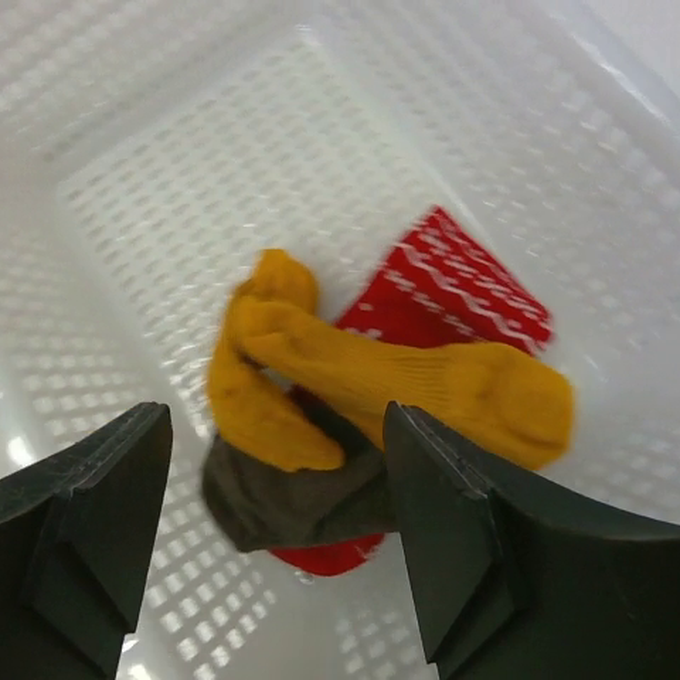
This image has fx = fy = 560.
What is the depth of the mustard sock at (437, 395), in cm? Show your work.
Actual size ≈ 12.2 cm
Endpoints: (255, 361), (571, 420)
Apparent size = √((571 - 255)² + (420 - 361)²) = 321 px
Depth = focal length × actual size / apparent size = 560 × 12.2 / 321 = 21.3 cm
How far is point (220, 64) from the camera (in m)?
0.324
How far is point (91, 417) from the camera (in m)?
0.236
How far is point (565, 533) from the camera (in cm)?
6.1
